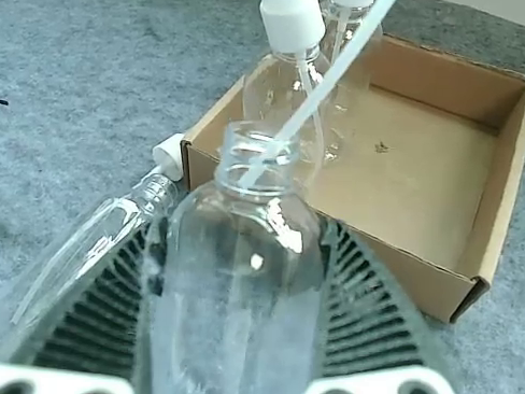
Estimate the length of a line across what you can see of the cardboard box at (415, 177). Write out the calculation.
Actual size ~ 10.1 cm
Edges: (341, 156), (513, 206)
Size in the image = sqrt((513 - 341)**2 + (206 - 156)**2) = 179 px
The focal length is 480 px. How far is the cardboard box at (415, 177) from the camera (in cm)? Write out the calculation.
Distance = focal length * actual size / size in the image = 480 * 10.1 / 179 = 27.1 cm
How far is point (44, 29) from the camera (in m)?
0.381
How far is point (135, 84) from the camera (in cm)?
33.7
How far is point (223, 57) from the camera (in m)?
0.365
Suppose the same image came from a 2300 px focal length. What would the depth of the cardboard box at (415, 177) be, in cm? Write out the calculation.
Distance = focal length * actual size / size in the image = 2300 * 10.1 / 179 = 129.8 cm
